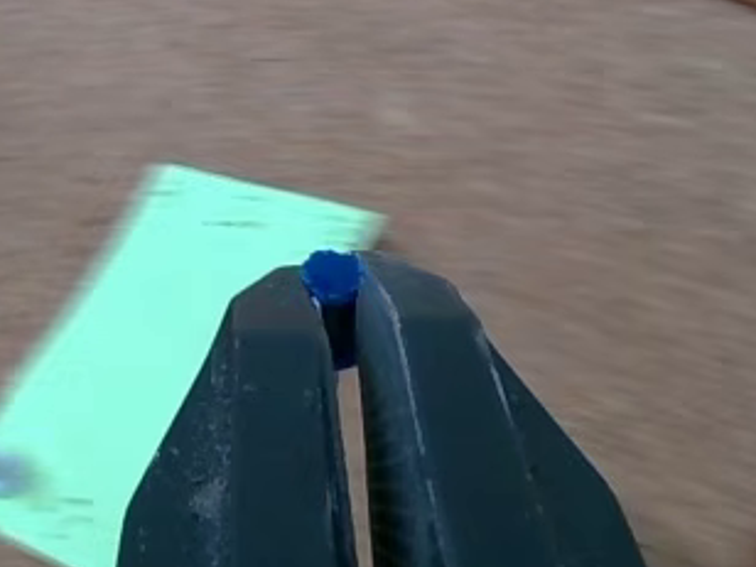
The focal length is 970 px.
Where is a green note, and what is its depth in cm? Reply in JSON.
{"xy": [89, 406], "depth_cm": 16.8}
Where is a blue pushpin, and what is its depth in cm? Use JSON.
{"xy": [330, 276], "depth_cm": 9.7}
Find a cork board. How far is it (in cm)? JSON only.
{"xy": [717, 217], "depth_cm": 16.6}
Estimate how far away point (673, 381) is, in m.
0.147
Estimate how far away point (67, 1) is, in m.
0.254
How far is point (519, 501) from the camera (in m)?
0.064
